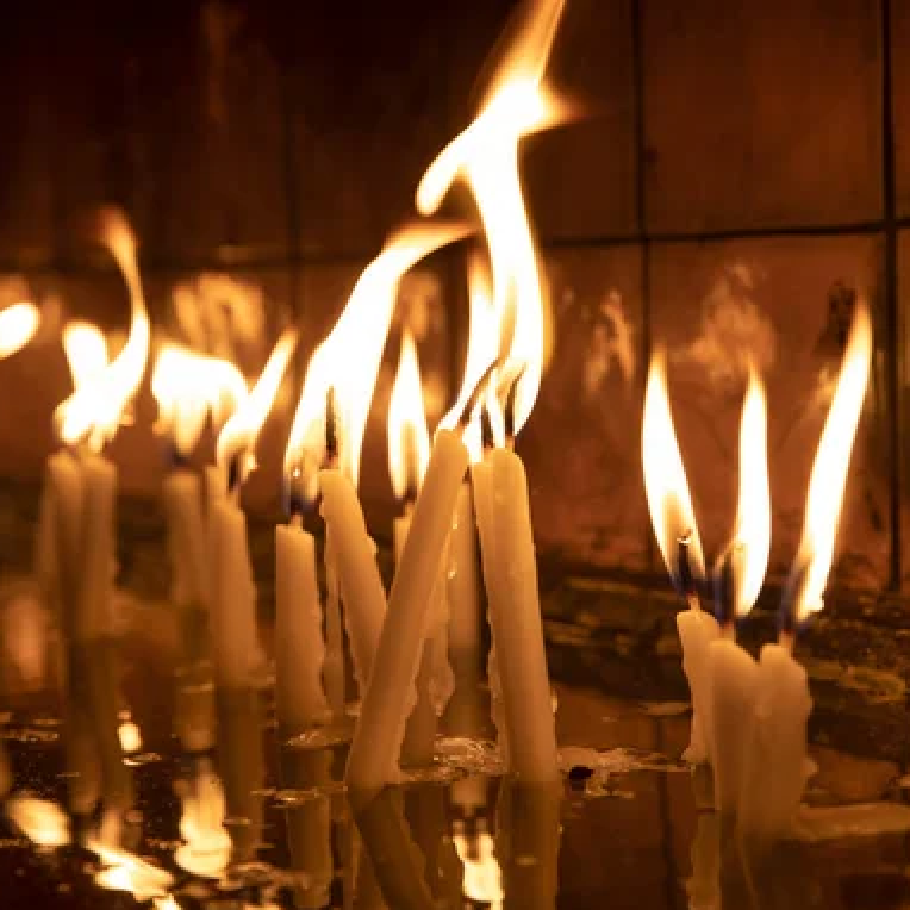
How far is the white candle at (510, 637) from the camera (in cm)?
76.7
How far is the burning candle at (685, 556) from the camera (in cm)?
78.3
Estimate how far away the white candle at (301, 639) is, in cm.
85.5
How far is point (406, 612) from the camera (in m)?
0.77
